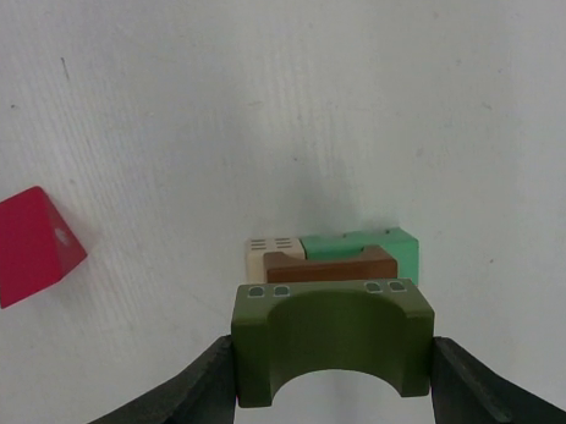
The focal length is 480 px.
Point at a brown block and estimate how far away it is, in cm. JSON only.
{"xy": [330, 266], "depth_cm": 21.5}
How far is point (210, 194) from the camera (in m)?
0.250
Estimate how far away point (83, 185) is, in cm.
23.6
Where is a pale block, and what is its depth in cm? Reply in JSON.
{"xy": [256, 258], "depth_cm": 23.4}
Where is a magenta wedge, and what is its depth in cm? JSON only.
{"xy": [32, 246], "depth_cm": 21.7}
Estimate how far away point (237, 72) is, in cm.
23.4
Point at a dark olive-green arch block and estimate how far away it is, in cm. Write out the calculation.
Pixel: (333, 324)
Endpoints: (234, 347), (432, 336)
Apparent size = sqrt((432 - 234)^2 + (347 - 336)^2) = 198 px
Physical size: about 5.7 cm
Distance from the camera = focal length * physical size / apparent size = 480 * 5.7 / 198 = 13.8 cm
